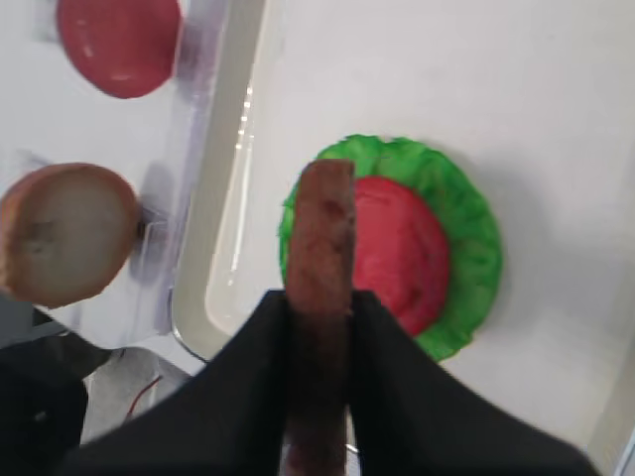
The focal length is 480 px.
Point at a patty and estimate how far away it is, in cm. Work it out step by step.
Position in the image: (319, 298)
Opposite edges: (292, 316), (349, 319)
Apparent span = √((349 − 292)² + (319 − 316)²) = 57 px
Actual span ≈ 1.2 cm
Distance = focal length × actual span ÷ apparent span = 480 × 1.2 ÷ 57 = 10.1 cm
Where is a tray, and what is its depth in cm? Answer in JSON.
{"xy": [223, 249], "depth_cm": 32.9}
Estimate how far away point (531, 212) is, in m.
0.235
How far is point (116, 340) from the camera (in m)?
0.393
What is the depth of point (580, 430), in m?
0.233
